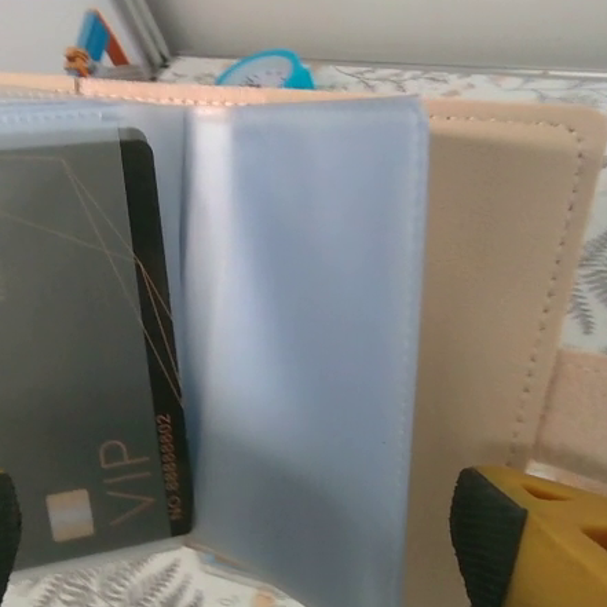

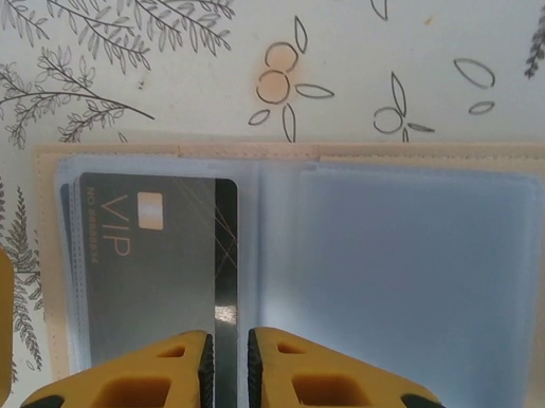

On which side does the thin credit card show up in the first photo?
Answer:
Left
